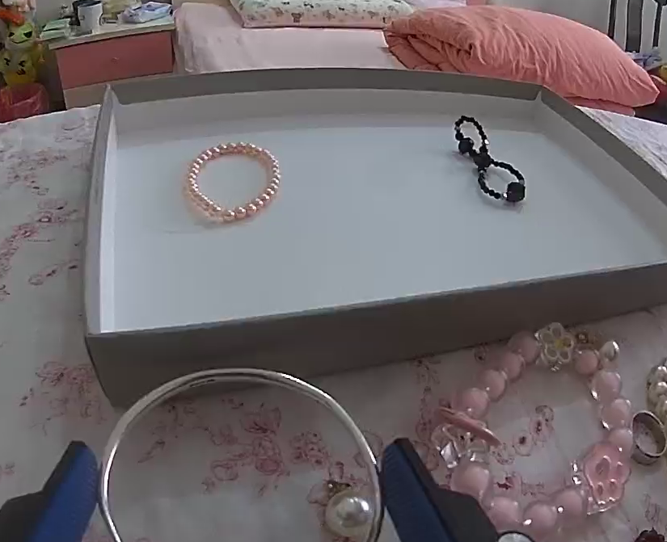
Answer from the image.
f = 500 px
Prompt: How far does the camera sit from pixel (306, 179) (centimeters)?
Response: Maybe 25.6 centimeters.

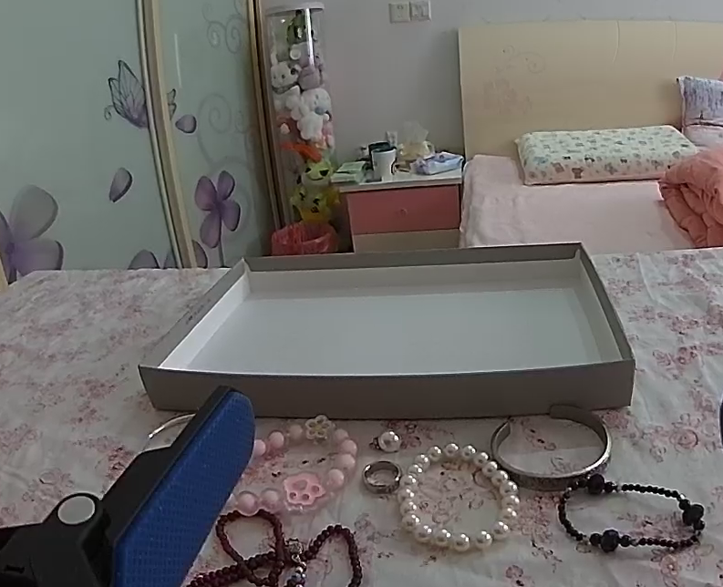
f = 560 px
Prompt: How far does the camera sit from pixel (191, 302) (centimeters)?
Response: Maybe 56.7 centimeters.

